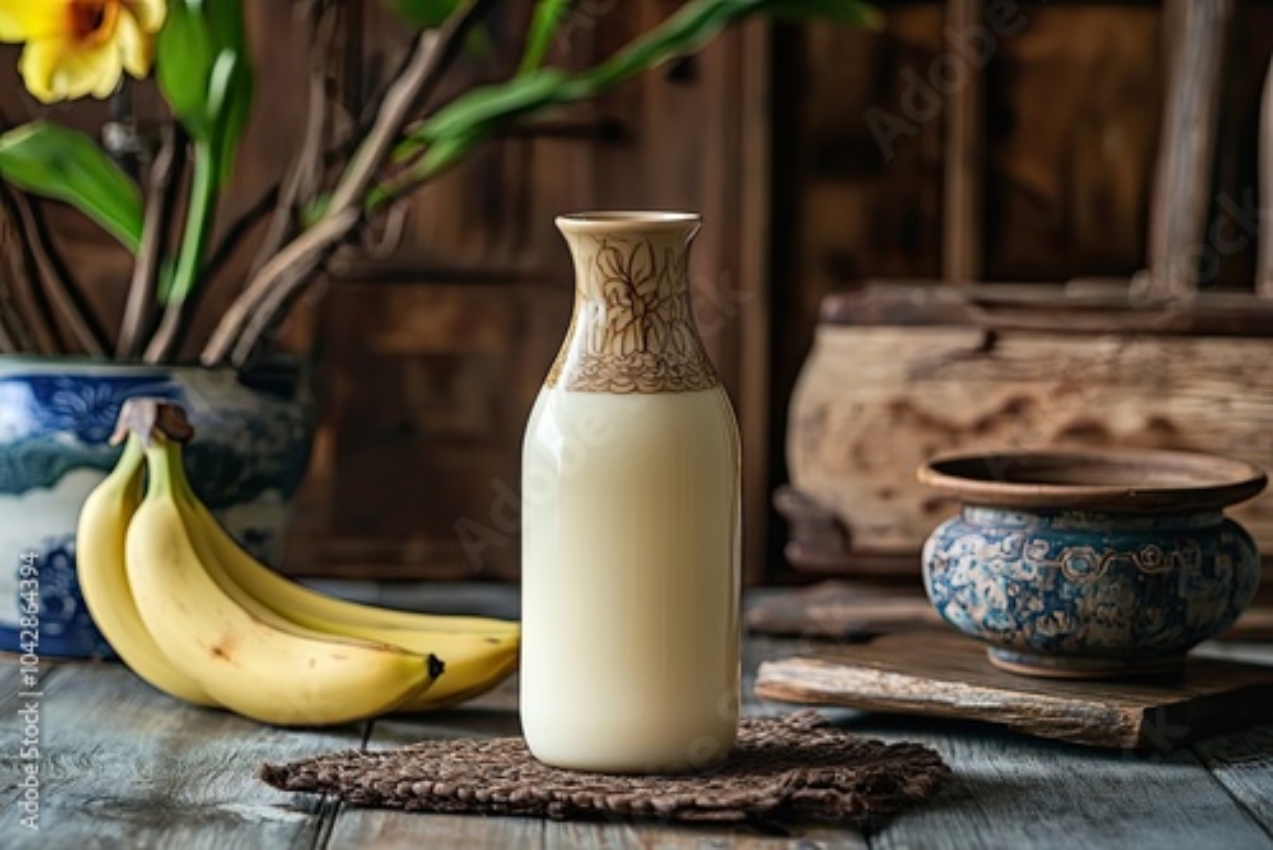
distance from camera to the woven placemat?
Answer:
It's roughly 1.42m from the lens.
From the camera, how far is the blue ornate ceramic bowl at (1090, 556)?
Answer:
1.54m.
What's the distance to the single yellow banana at (329, 614) from the camera position?
Answer:
Approximately 1.65m.
